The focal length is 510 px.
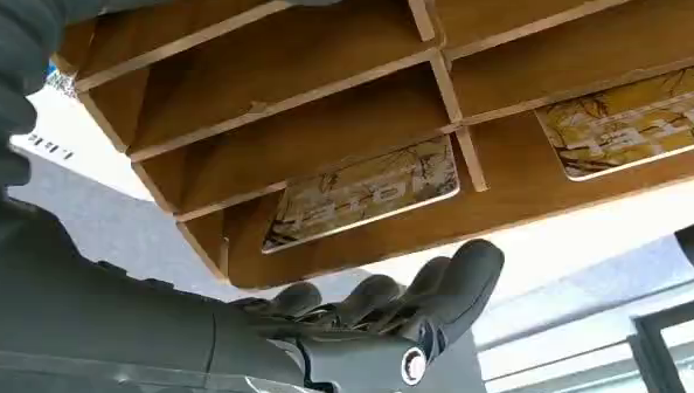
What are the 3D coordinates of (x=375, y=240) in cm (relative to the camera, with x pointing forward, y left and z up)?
(17.5, -1.0, -1.5)

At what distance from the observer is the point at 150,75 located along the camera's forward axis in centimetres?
18.3

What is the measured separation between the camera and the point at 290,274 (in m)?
0.18

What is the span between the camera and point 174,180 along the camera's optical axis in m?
0.18

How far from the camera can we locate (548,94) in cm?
14.5

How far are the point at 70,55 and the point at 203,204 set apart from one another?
61 millimetres

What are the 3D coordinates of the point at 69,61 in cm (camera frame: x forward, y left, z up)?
(15.1, 8.1, 4.0)

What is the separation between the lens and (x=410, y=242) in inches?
6.70

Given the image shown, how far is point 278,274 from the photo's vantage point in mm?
183

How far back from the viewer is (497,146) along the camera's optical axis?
0.17m

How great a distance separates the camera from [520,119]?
6.92 inches

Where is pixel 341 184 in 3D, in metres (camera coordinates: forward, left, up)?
(0.154, 0.001, 0.004)

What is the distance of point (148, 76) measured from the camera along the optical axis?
183 millimetres
